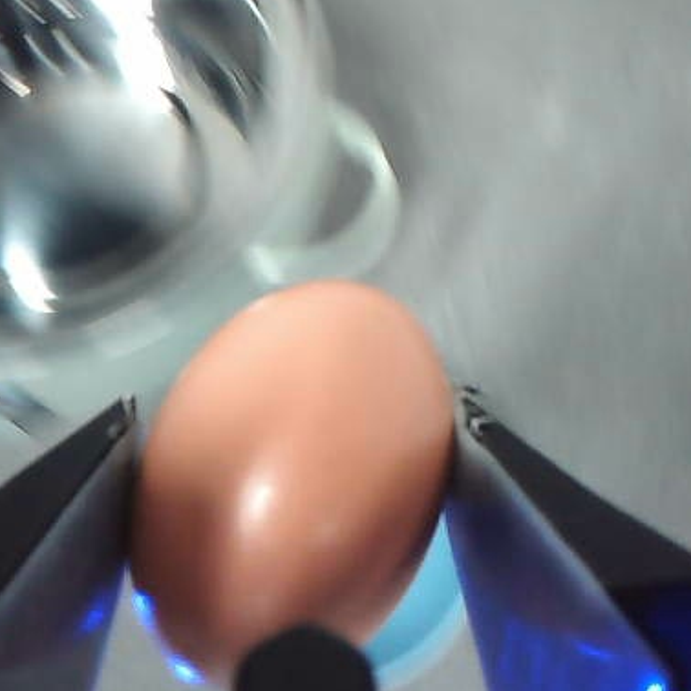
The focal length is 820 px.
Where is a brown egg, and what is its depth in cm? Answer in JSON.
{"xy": [300, 450], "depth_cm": 10.2}
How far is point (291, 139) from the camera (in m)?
0.297
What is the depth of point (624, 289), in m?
0.423
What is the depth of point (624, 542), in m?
0.087
